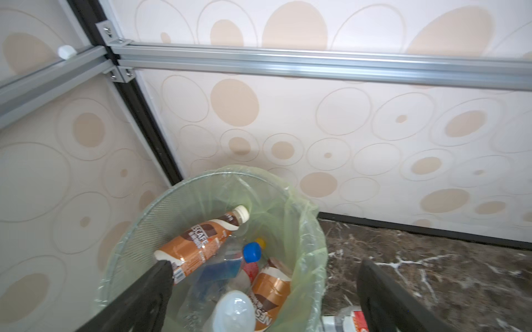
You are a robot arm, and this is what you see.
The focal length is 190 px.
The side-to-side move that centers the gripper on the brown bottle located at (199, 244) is 10.4 cm left.
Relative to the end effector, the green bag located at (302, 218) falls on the right.
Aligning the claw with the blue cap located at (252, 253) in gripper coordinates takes 2.1 cm left and 19.8 cm down.
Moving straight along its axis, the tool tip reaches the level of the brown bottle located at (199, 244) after 15.2 cm.
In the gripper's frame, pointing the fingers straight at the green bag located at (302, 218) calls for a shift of 5.2 cm right and 8.7 cm down.
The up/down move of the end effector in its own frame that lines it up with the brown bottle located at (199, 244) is 15.3 cm down.
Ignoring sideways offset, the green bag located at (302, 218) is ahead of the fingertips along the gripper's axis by 13.3 cm.
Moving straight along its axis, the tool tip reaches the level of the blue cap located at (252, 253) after 17.3 cm.
